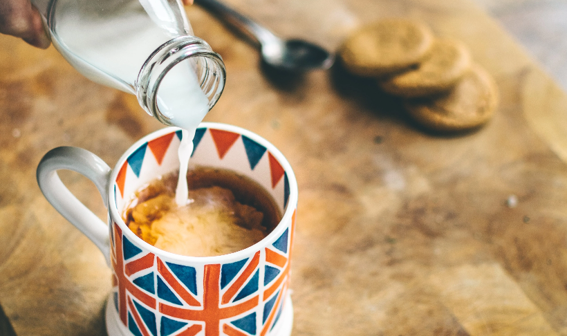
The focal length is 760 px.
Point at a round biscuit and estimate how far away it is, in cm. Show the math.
Position in the image: (386, 48)
Endpoints: (341, 59), (432, 35)
Apparent size = √((432 − 341)² + (59 − 35)²) = 94 px
Real size ≈ 6.3 cm
Distance from the camera = focal length × real size ÷ apparent size = 760 × 6.3 ÷ 94 = 50.9 cm
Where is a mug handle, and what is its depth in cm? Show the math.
Position in the image: (68, 198)
Endpoints: (57, 148), (109, 264)
Apparent size = √((109 − 57)² + (264 − 148)²) = 127 px
Real size ≈ 5.7 cm
Distance from the camera = focal length × real size ÷ apparent size = 760 × 5.7 ÷ 127 = 34.1 cm
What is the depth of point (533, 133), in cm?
48.8
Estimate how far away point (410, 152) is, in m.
0.473
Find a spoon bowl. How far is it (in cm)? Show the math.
Position in the image: (296, 55)
Endpoints: (261, 52), (334, 59)
Apparent size = √((334 − 261)² + (59 − 52)²) = 73 px
Real size ≈ 5.0 cm
Distance from the camera = focal length × real size ÷ apparent size = 760 × 5.0 ÷ 73 = 52.1 cm
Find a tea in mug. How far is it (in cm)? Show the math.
Position in the image: (204, 213)
Endpoints: (122, 216), (279, 211)
Apparent size = √((279 − 122)² + (216 − 211)²) = 157 px
Real size ≈ 7.6 cm
Distance from the camera = focal length × real size ÷ apparent size = 760 × 7.6 ÷ 157 = 36.8 cm
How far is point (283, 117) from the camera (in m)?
0.480
